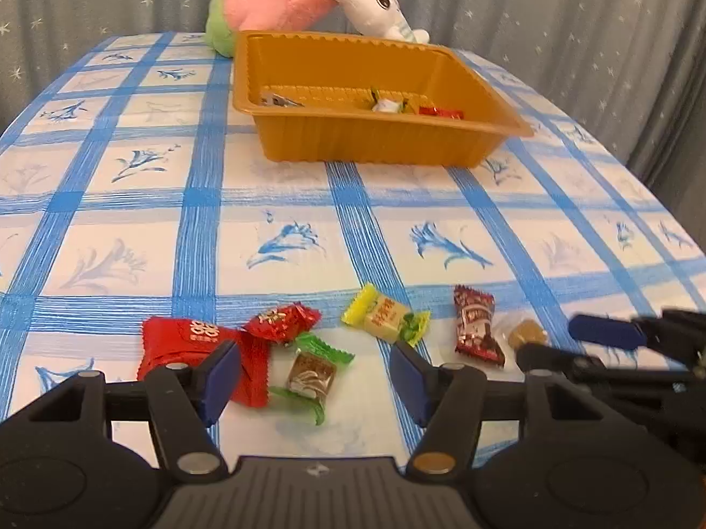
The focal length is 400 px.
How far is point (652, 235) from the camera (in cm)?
34.2
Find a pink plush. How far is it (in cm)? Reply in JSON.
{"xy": [253, 0], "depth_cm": 46.3}
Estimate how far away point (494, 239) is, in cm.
29.8
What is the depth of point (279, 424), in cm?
17.7
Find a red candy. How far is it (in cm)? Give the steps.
Pixel: (280, 324)
Edges: (250, 333), (320, 314)
Size in pixels = √((320 − 250)² + (333 − 314)²) = 73 px
True size ≈ 3.8 cm
Depth = focal length × true size / size in pixels = 400 × 3.8 / 73 = 20.8 cm
